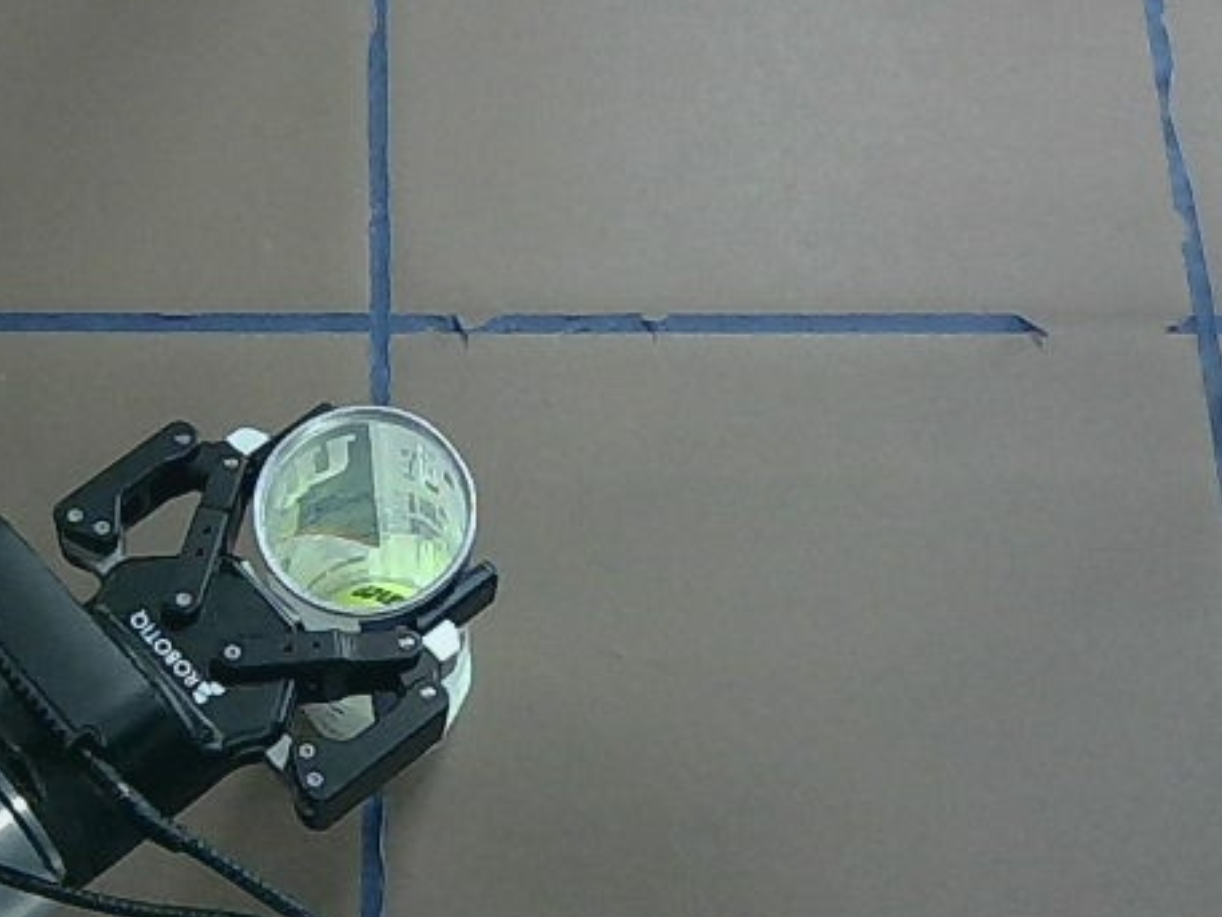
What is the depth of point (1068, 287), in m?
0.908
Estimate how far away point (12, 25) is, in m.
0.957
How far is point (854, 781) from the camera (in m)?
0.822
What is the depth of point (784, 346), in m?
0.896
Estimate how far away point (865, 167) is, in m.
0.932
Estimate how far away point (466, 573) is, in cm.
63.9
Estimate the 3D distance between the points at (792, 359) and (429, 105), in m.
0.224
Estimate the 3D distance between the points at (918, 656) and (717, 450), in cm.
13.2
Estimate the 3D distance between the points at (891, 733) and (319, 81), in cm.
42.6
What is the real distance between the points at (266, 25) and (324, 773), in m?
0.500
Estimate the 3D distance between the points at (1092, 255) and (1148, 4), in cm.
15.7
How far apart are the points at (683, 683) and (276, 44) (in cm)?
38.9
